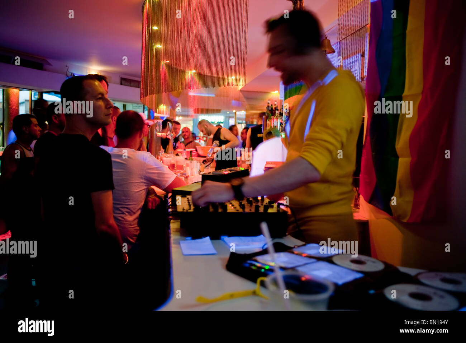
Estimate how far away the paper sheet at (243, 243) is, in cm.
125.3
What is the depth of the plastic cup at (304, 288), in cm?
78.2
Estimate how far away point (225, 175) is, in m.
1.954
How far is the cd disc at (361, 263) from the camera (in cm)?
92.4
